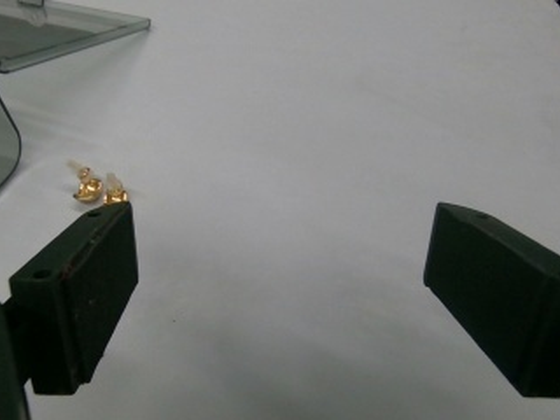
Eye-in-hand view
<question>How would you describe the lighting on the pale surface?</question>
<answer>Dim and diffuse, with soft shadows</answer>
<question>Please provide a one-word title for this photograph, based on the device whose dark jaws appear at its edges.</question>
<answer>Gripper</answer>
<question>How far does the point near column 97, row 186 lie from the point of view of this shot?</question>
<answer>~15.2 centimetres</answer>
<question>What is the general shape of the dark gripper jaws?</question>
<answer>Blocky, with angled faces</answer>
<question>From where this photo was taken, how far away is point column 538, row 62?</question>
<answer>~24.8 centimetres</answer>
